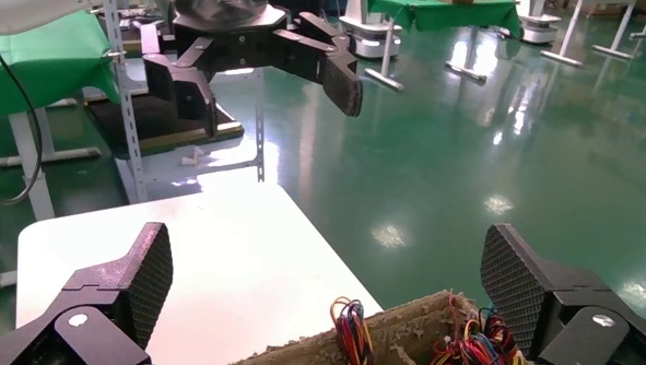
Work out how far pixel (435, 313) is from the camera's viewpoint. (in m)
around 0.477 m
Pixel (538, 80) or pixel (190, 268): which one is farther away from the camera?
pixel (538, 80)
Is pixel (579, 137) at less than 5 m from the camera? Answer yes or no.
yes
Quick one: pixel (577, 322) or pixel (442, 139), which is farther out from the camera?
pixel (442, 139)
